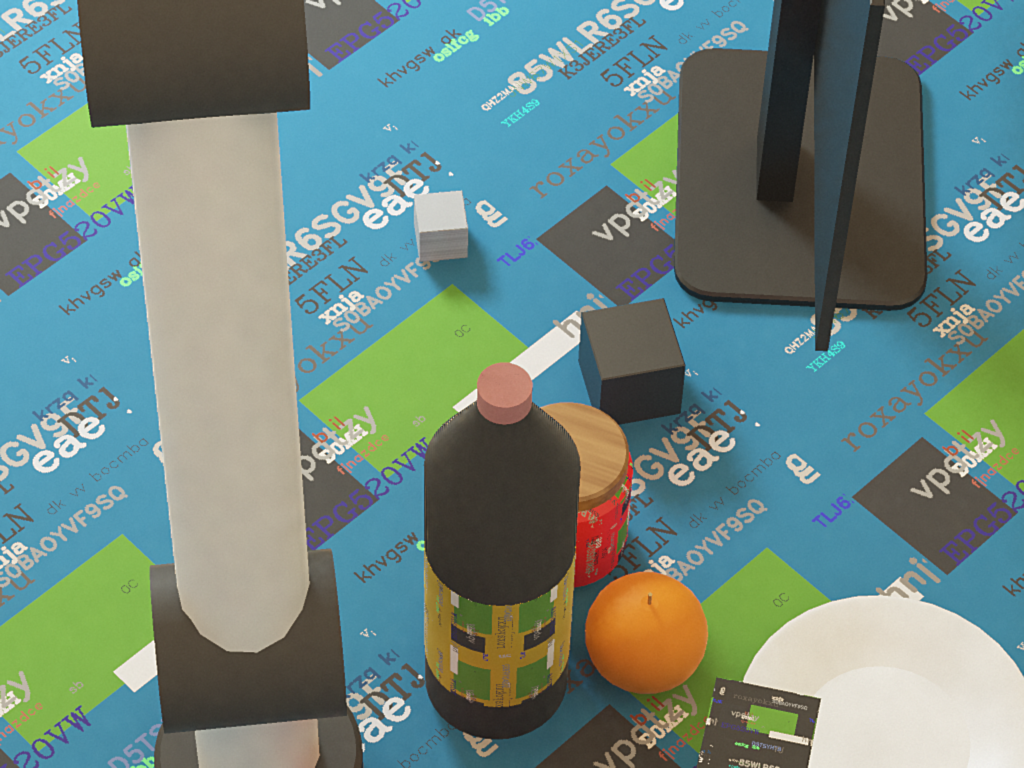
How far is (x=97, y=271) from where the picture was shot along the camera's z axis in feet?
7.23

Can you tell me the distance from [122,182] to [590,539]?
0.46 meters

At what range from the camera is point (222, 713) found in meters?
1.82

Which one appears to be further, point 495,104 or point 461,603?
point 495,104

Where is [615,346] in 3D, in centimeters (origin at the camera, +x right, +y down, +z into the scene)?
(6.6, -2.4, 210.7)

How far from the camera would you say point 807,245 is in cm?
221.6

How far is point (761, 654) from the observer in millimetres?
2014

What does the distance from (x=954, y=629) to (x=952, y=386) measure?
201 millimetres

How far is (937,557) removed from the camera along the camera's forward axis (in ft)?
6.84

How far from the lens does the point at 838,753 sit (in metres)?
2.00

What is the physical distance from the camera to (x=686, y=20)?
7.693 ft

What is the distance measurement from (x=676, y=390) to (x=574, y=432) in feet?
0.43

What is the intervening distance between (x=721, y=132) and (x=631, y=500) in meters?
0.31

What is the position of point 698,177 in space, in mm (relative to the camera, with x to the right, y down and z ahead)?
(128, -141, 2248)

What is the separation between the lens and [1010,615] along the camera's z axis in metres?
2.06

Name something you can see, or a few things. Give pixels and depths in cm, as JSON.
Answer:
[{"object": "bottle", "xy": [499, 560], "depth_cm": 183.7}, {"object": "cube", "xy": [440, 226], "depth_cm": 219.1}]

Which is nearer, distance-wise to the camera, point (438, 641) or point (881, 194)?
point (438, 641)

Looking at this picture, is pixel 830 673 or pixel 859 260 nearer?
pixel 830 673
